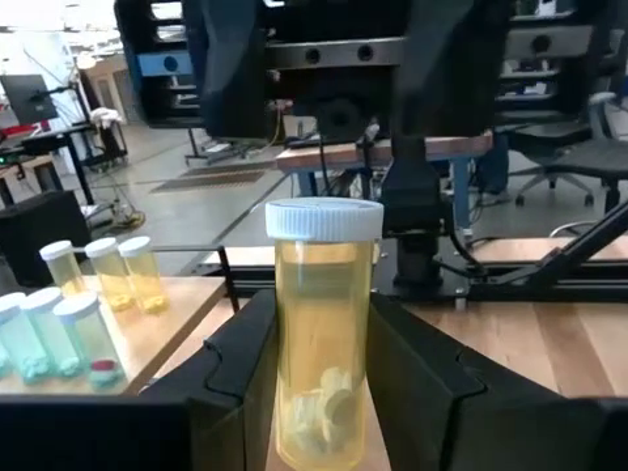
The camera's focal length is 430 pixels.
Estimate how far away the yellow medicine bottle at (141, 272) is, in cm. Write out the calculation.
Actual span ≈ 6.6 cm
Endpoints: (132, 239), (154, 313)
Span in pixels = √((154 - 132)² + (313 - 239)²) = 77 px
Depth = focal length × actual span / span in pixels = 430 × 6.6 / 77 = 36.9 cm
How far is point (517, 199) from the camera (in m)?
2.84
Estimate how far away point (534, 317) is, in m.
0.49
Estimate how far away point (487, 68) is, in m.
0.14
